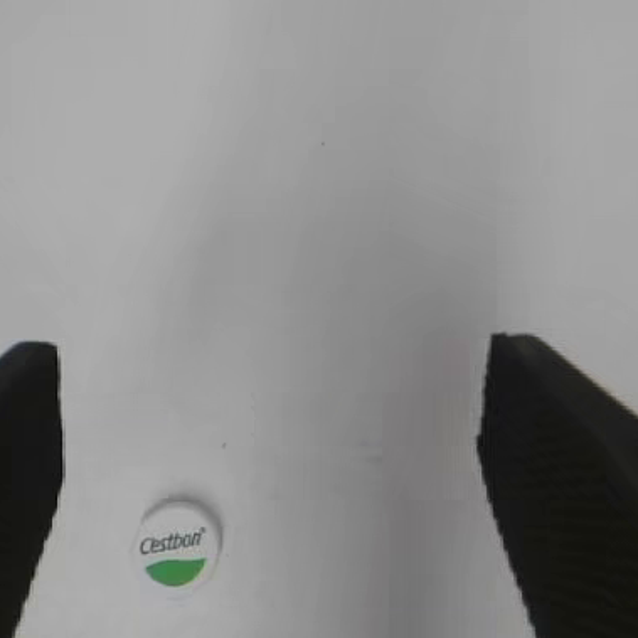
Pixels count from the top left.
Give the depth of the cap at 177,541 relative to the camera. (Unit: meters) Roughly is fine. 0.30m
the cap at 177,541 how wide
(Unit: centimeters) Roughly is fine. 3cm
